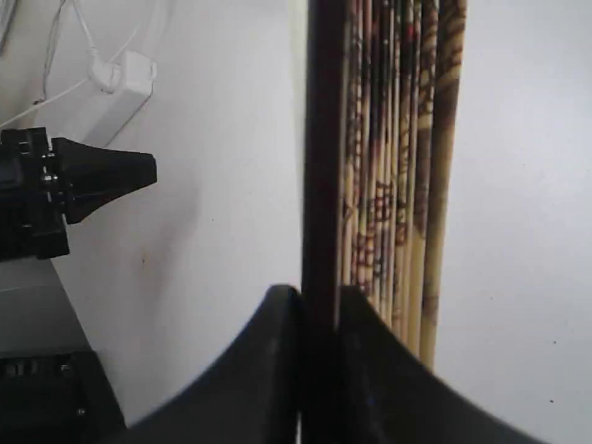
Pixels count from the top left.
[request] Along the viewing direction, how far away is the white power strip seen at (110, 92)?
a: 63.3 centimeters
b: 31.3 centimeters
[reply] a
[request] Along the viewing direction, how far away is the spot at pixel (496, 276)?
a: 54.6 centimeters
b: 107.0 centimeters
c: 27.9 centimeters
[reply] c
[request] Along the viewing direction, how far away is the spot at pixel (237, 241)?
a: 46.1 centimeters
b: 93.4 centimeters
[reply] a
